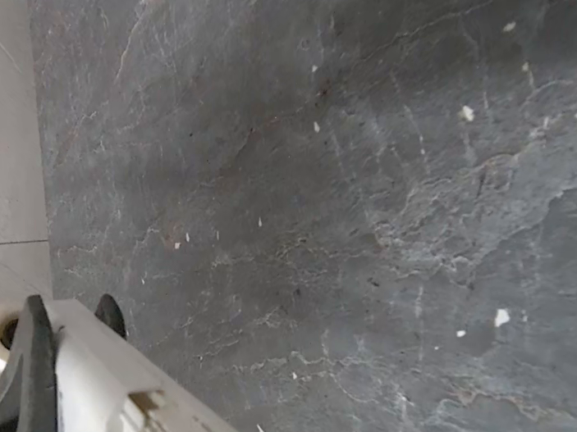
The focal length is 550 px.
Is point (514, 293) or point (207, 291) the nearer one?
point (514, 293)

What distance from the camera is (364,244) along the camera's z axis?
0.26 m

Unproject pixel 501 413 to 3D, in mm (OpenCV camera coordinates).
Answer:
(75, 69, 213)

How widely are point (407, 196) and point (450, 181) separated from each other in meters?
0.02

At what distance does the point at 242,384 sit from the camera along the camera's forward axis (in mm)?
322

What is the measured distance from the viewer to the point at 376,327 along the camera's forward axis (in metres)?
0.25

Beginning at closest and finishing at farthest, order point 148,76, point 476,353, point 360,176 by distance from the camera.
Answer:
point 476,353 → point 360,176 → point 148,76

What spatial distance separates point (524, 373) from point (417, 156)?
0.09 meters

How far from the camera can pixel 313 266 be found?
28.0 cm

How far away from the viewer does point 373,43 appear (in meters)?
0.26

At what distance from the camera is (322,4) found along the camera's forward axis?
0.901 feet

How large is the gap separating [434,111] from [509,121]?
0.03 m

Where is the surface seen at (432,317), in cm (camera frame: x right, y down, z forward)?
(5.5, 4.0, 23.4)

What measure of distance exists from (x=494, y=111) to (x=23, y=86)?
0.58 m

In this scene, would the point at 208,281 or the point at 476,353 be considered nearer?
the point at 476,353

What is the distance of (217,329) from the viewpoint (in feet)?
1.12

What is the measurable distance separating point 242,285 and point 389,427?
11.4 cm

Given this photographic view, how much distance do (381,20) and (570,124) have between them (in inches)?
3.40

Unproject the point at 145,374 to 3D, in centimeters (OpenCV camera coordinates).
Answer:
(-3.2, 3.3, 11.5)

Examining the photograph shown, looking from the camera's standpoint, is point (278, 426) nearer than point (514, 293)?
No

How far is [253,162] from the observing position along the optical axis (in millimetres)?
312

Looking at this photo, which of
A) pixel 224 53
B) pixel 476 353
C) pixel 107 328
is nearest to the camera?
pixel 107 328

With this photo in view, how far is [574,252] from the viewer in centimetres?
19.9
